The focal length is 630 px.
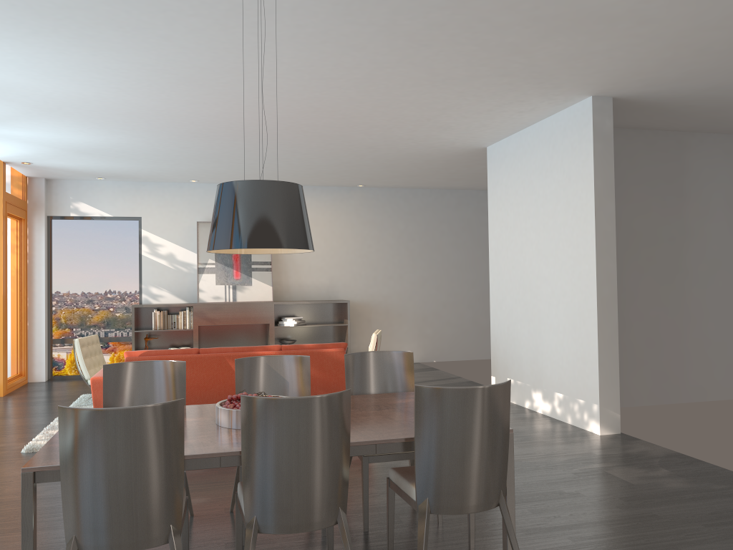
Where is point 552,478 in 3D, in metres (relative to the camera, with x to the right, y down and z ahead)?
(1.34, 1.51, 4.58)

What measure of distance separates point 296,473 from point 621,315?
5.53 m

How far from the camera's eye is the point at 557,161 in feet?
21.3

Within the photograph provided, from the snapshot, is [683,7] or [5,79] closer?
[683,7]

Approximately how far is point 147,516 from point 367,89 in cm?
414

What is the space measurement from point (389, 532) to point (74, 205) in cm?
864

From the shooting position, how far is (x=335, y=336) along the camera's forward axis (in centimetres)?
1092

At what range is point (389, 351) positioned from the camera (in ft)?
14.1

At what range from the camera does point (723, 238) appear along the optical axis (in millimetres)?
7518

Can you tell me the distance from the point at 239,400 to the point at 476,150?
18.9 ft

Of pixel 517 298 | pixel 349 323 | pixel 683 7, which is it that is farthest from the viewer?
pixel 349 323

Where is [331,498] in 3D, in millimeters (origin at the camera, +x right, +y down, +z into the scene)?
(-148, 976, 2702)

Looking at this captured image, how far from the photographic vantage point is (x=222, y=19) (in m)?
4.11

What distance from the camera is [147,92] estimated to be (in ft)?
18.5

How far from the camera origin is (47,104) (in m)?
5.93

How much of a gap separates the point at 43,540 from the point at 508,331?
17.6 ft

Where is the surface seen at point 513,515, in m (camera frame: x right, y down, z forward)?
(0.71, 1.18, 3.05)

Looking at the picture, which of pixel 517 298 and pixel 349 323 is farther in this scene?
pixel 349 323

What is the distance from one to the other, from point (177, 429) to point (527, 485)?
280cm

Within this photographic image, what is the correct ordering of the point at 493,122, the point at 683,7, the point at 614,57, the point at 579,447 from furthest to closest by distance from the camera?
the point at 493,122
the point at 579,447
the point at 614,57
the point at 683,7

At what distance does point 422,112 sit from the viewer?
21.1ft

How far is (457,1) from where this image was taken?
390 cm

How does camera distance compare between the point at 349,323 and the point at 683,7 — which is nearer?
the point at 683,7
